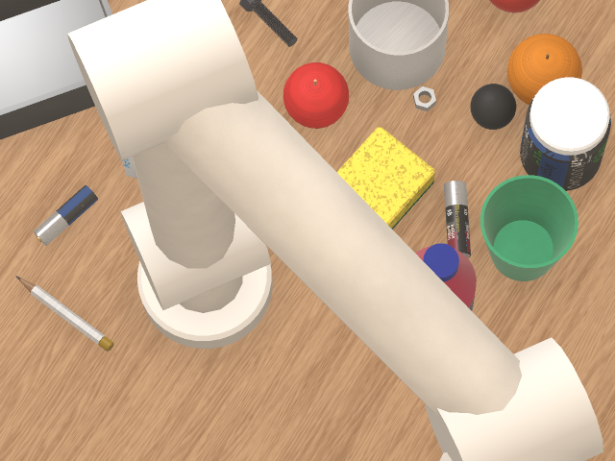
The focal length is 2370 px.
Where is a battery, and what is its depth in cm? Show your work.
Position in the image: (65, 215)
Endpoints: (38, 239), (92, 191)
Apparent size = √((92 - 38)² + (239 - 191)²) = 72 px
Physical size ≈ 6.7 cm
Distance from the camera = focal length · physical size / apparent size = 2370 · 6.7 / 72 = 220.5 cm
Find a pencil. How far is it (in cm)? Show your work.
Position in the image: (67, 315)
Endpoints: (16, 276), (110, 347)
Apparent size = √((110 - 16)² + (347 - 276)²) = 118 px
Physical size ≈ 11.2 cm
Distance from the camera = focal length · physical size / apparent size = 2370 · 11.2 / 118 = 224.9 cm
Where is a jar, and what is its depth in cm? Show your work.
Position in the image: (566, 133)
Endpoints: (526, 121), (605, 144)
Apparent size = √((605 - 526)² + (144 - 121)²) = 82 px
Physical size ≈ 7.4 cm
Distance from the camera = focal length · physical size / apparent size = 2370 · 7.4 / 82 = 213.9 cm
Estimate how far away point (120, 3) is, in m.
2.262
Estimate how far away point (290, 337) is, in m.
2.158
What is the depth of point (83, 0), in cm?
226.1
